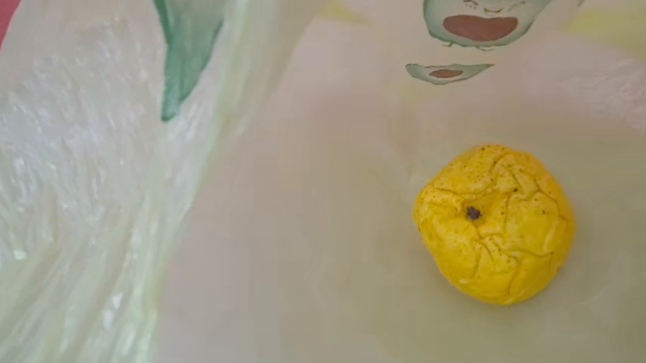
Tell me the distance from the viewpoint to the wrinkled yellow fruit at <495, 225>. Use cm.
23.2
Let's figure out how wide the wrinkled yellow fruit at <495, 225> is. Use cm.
6.7
